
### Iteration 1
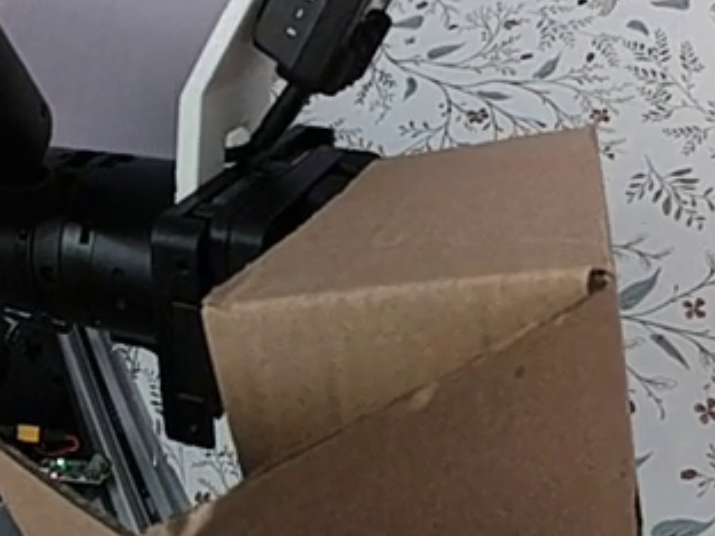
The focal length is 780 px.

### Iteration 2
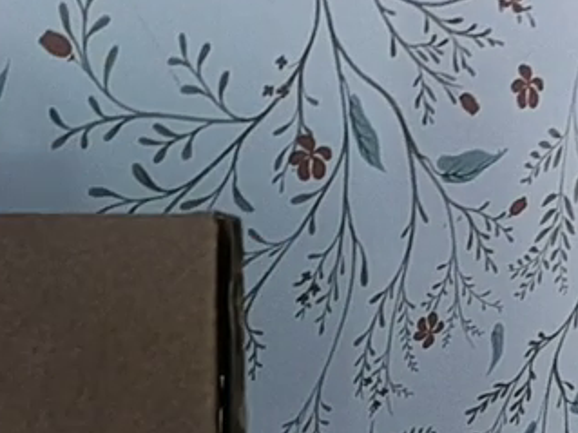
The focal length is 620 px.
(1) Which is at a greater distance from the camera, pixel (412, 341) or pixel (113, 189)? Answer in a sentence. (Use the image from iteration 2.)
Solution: Pixel (412, 341) is farther.
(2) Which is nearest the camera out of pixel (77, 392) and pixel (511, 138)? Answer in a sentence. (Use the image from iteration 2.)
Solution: Pixel (77, 392) sits closer.
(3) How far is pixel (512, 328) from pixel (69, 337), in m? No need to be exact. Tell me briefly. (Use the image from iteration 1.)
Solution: 0.54 m
